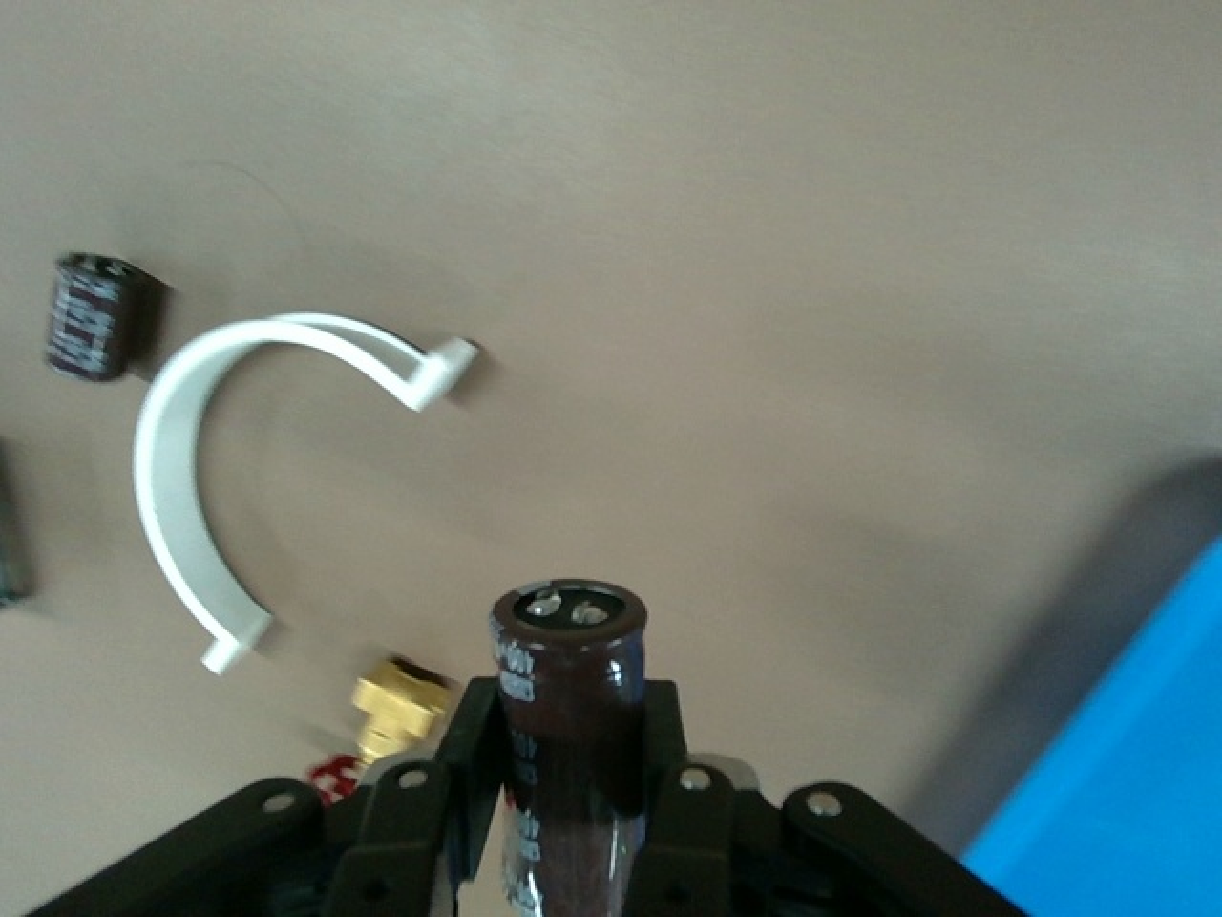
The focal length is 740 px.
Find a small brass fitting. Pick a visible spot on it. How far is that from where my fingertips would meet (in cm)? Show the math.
Where the fingertips would meet: at (570, 746), depth ≈ 16.4 cm
Small brass fitting: at (400, 705), depth ≈ 32.1 cm
Ahead = object depth - fingertip depth = 32.1 - 16.4 = 15.7 cm
Right of the fingertips ≈ -8.4 cm
Down from the fingertips ≈ 4.2 cm
Distance = √(ahead² + right² + down²) = √(15.7² + (-8.4)² + 4.2²) = 18.3 cm
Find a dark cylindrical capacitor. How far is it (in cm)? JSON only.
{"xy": [564, 709], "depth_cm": 13.2}
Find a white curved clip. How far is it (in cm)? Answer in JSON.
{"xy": [168, 461], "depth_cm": 32.2}
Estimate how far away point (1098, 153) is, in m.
0.225
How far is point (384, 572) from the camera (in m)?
0.329
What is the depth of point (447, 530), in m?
0.316
